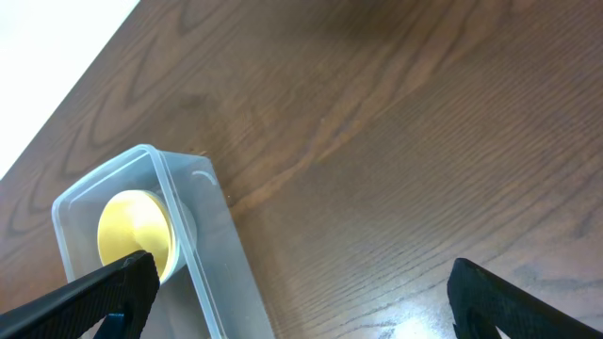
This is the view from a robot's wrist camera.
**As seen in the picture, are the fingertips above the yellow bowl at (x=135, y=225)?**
nope

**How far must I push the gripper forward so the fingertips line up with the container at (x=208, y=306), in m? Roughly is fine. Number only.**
0.12

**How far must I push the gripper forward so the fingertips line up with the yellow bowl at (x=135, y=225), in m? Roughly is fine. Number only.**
0.23

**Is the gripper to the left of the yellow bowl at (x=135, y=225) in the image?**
nope

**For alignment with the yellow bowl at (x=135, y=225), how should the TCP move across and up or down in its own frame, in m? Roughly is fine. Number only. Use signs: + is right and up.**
-0.20, -0.14

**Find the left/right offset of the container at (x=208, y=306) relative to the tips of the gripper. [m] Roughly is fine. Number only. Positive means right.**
-0.08

